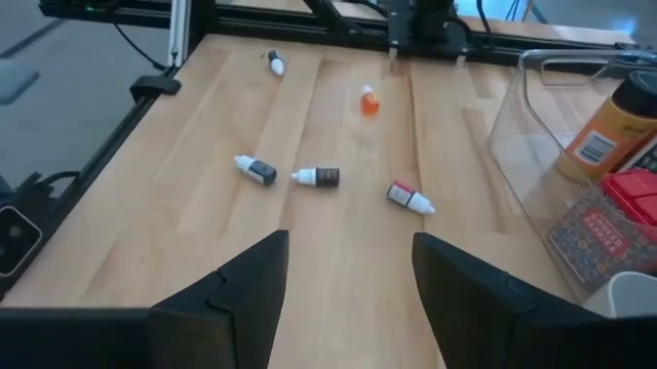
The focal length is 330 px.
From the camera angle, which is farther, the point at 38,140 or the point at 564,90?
the point at 38,140

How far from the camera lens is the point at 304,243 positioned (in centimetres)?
30.1

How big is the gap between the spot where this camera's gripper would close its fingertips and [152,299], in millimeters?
223

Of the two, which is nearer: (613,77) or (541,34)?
(613,77)

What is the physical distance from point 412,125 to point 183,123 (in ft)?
0.920

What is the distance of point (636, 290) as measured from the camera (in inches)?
8.43

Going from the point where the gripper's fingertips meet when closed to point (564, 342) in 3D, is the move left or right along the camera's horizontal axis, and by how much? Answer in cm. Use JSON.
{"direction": "right", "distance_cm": 2.3}

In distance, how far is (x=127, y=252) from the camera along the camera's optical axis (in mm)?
286

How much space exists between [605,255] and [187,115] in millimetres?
445

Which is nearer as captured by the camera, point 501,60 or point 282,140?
point 282,140

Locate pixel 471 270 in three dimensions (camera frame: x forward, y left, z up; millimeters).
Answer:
(76, -33, -19)

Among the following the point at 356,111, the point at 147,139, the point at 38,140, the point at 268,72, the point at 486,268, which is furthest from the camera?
the point at 38,140

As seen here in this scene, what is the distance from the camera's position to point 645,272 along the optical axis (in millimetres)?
245

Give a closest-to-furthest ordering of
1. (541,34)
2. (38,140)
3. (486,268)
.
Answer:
(486,268)
(541,34)
(38,140)

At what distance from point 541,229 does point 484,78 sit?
0.274 metres

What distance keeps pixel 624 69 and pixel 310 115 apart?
50.7 cm

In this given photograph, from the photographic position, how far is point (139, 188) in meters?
0.333

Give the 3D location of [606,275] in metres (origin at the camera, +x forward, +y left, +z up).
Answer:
(0.269, -0.228, -0.072)

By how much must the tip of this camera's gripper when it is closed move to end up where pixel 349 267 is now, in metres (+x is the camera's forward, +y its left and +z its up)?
(0.179, -0.010, -0.051)

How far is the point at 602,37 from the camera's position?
23.99 inches

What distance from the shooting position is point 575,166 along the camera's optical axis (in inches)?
14.09

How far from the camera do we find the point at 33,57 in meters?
1.917

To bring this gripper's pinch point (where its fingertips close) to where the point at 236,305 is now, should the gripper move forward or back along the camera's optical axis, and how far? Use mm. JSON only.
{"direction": "back", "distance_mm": 47}

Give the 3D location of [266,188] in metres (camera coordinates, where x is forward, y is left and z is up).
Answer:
(0.341, 0.061, -0.001)

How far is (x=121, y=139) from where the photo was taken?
1.236ft

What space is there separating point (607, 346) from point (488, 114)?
0.456 metres

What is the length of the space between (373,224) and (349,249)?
0.036 m
